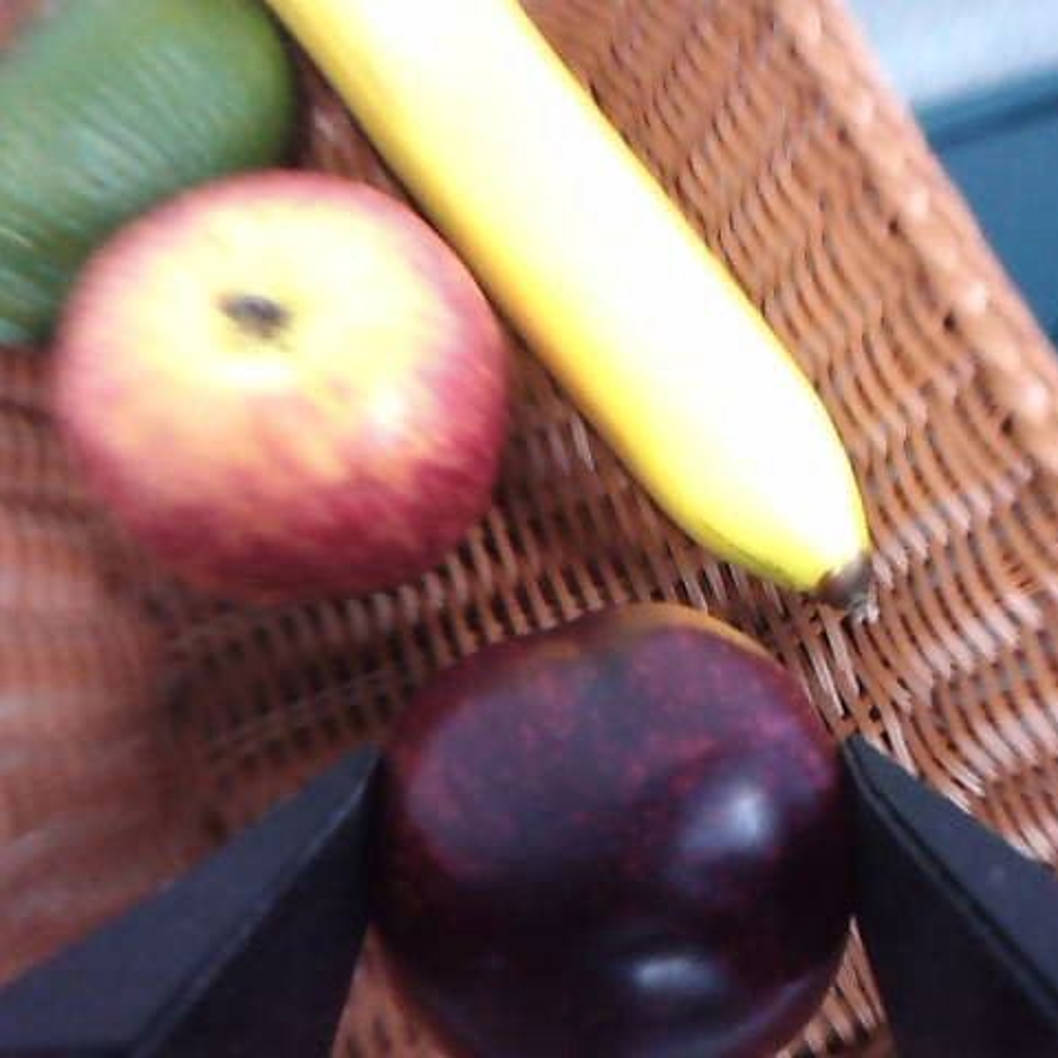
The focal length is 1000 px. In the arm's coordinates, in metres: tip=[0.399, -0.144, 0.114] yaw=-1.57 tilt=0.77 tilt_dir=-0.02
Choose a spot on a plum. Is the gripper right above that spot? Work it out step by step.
Plum: pixel (618, 827)
Spot straight below the gripper: (621, 771)
Error right in the image ≈ -0.001 m
Error up in the image ≈ -0.010 m
Image right, in the arm's axes = (cos(yaw), sin(yaw)) = (cos(-1.57), sin(-1.57)) = (0.001, -1.000)
Image up, in the arm's axes = (-sin(yaw), cos(yaw)) = (1.000, 0.001)
Move = error right × image right + error up × image up = -0.001 × (0.001, -1.000) + (-0.010) × (1.000, 0.001) = (-0.010, 0.001) m
Goal = tip + move = (0.399, -0.144) + (-0.010, 0.001) = (0.389, -0.143) m
Distance to move = √((-0.010)² + 0.001²) = 0.010 m
Lined up (within 0.02 m)? 0.010 < 0.02, so yes
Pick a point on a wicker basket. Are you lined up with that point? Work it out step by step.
Wicker basket: pixel (995, 554)
Spot straight below the gripper: (621, 771)
Error right in the image ≈ 0.066 m
Error up in the image ≈ 0.043 m
Image right, in the arm's axes = (cos(yaw), sin(yaw)) = (cos(-1.57), sin(-1.57)) = (0.001, -1.000)
Image up, in the arm's axes = (-sin(yaw), cos(yaw)) = (1.000, 0.001)
Move = error right × image right + error up × image up = 0.066 × (0.001, -1.000) + 0.043 × (1.000, 0.001) = (0.043, -0.066) m
Goal = tip + move = (0.399, -0.144) + (0.043, -0.066) = (0.442, -0.210) m
Distance to move = √(0.043² + (-0.066)²) = 0.079 m
Lined up (within 0.02 m)? 0.079 ≥ 0.02, so no
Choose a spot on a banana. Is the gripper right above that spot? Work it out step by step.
Banana: pixel (598, 309)
Spot straight below the gripper: (621, 771)
Error right in the image ≈ -0.003 m
Error up in the image ≈ 0.087 m
Image right, in the arm's axes = (cos(yaw), sin(yaw)) = (cos(-1.57), sin(-1.57)) = (0.001, -1.000)
Image up, in the arm's axes = (-sin(yaw), cos(yaw)) = (1.000, 0.001)
Move = error right × image right + error up × image up = -0.003 × (0.001, -1.000) + 0.087 × (1.000, 0.001) = (0.087, 0.003) m
Goal = tip + move = (0.399, -0.144) + (0.087, 0.003) = (0.486, -0.141) m
Distance to move = √(0.087² + 0.003²) = 0.087 m
Lined up (within 0.02 m)? 0.087 ≥ 0.02, so no
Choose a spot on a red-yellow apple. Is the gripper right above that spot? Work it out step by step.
Red-yellow apple: pixel (278, 375)
Spot straight below the gripper: (621, 771)
Error right in the image ≈ -0.049 m
Error up in the image ≈ 0.056 m
Image right, in the arm's axes = (cos(yaw), sin(yaw)) = (cos(-1.57), sin(-1.57)) = (0.001, -1.000)
Image up, in the arm's axes = (-sin(yaw), cos(yaw)) = (1.000, 0.001)
Move = error right × image right + error up × image up = -0.049 × (0.001, -1.000) + 0.056 × (1.000, 0.001) = (0.056, 0.049) m
Goal = tip + move = (0.399, -0.144) + (0.056, 0.049) = (0.455, -0.095) m
Distance to move = √(0.056² + 0.049²) = 0.074 m
Lined up (within 0.02 m)? 0.074 ≥ 0.02, so no
